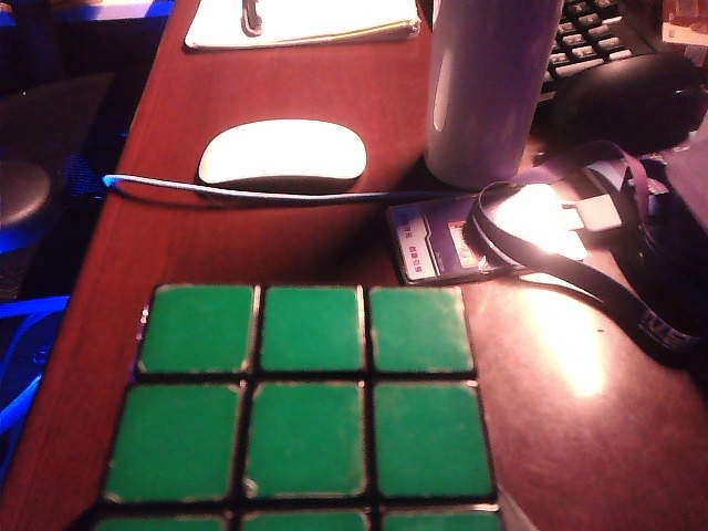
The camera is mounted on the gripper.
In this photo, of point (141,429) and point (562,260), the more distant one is point (562,260).
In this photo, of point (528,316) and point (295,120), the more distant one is point (295,120).
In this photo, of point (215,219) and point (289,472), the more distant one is point (215,219).
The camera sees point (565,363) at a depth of 25 centimeters.
